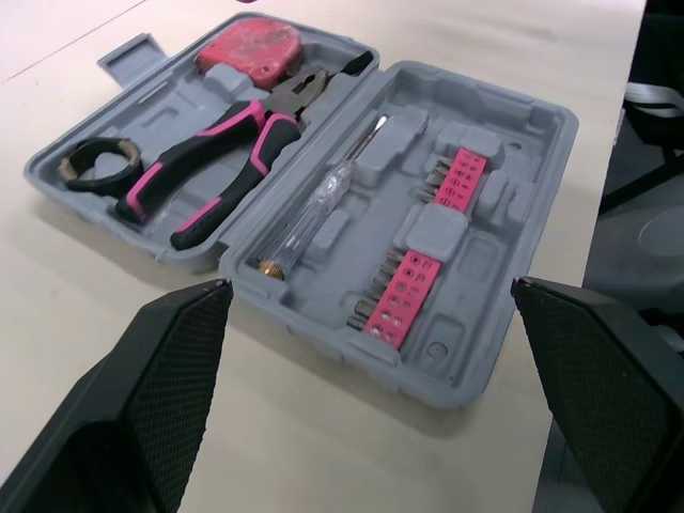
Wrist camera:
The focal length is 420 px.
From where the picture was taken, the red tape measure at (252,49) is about 277 mm away.
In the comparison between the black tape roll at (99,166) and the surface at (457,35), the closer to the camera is the black tape roll at (99,166).
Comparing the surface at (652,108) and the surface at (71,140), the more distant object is the surface at (652,108).
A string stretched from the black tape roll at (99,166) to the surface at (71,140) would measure 22 mm.
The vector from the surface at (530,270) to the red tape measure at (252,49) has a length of 222 mm.
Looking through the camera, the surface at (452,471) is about 150 mm away.
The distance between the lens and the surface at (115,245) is 208 mm.
